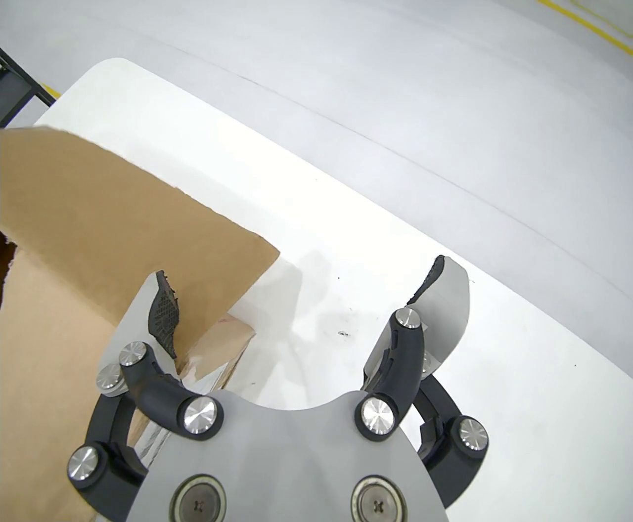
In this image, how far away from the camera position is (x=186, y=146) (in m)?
0.30

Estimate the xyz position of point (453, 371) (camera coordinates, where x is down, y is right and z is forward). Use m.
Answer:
(0.120, 0.151, 0.234)

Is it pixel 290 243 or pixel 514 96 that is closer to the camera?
pixel 290 243

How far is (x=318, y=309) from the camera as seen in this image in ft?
0.83

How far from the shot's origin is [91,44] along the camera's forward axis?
125.9cm

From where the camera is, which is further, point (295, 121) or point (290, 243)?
point (295, 121)

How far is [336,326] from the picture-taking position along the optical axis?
0.25m

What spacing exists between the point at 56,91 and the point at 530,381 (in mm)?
2143

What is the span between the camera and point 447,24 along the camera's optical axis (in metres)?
1.23

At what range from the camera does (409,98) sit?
3.647 ft

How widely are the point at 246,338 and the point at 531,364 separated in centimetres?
30.4

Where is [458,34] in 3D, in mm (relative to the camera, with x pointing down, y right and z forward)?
(-1246, 864, 1208)

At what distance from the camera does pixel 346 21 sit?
1.24 meters

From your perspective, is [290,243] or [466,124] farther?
[466,124]

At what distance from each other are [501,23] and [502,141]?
906 millimetres

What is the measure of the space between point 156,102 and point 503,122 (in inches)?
57.64

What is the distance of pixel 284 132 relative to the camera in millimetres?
1074

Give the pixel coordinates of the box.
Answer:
[74,208]
